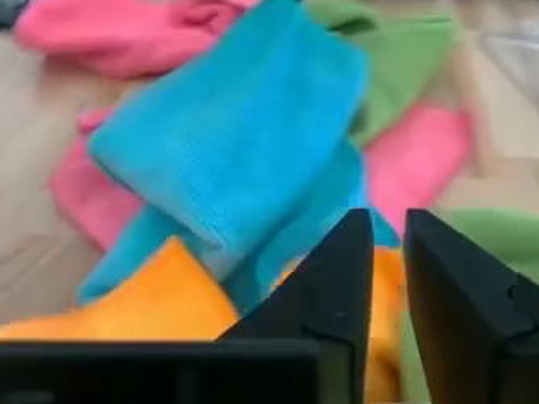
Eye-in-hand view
A vertical line starts at the photo's centre and slides sideways. To reach a side edge without ever crossing the pink towel at column 129, row 36, which way should it slide, left or right?

right

If you swept your gaze across the photo from one side edge to the other, which edge, left or right, should you start from to reach the pink towel at column 129, row 36 as early as possible?

left

